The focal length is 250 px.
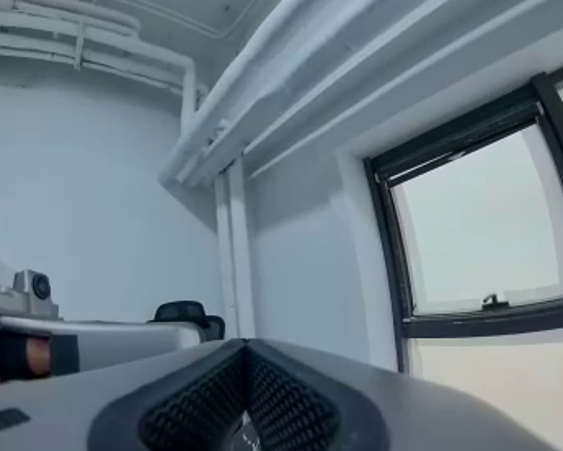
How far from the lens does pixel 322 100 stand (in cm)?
111.8

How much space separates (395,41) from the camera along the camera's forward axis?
79.3 centimetres

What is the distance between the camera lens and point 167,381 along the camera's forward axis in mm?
69

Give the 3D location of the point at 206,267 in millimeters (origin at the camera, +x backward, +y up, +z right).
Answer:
(-1677, -298, -526)

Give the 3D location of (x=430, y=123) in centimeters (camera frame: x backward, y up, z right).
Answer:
(-99.7, 45.1, 67.9)

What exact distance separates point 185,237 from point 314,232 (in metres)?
0.917

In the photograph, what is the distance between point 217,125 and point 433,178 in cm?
106.4

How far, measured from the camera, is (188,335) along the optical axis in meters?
0.124

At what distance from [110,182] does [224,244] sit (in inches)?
33.88

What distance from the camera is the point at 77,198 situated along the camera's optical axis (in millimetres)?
1197

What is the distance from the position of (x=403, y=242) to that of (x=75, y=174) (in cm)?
193.0

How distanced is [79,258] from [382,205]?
5.582ft

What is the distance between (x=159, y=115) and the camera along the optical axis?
5.567ft

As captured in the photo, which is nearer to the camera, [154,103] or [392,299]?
[392,299]

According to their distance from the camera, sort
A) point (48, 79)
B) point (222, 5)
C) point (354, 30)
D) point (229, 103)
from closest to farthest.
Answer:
point (354, 30) → point (229, 103) → point (48, 79) → point (222, 5)

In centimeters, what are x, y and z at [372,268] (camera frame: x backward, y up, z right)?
(-109.7, -19.6, 41.5)

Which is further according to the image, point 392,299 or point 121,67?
point 121,67

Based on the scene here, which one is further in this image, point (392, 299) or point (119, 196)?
point (119, 196)

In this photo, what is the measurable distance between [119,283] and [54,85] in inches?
58.82

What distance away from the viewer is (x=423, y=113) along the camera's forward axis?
91.0cm

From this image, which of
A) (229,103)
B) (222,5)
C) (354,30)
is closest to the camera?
(354,30)

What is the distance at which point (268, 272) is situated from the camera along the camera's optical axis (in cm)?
149.6

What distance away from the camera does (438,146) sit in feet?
3.345
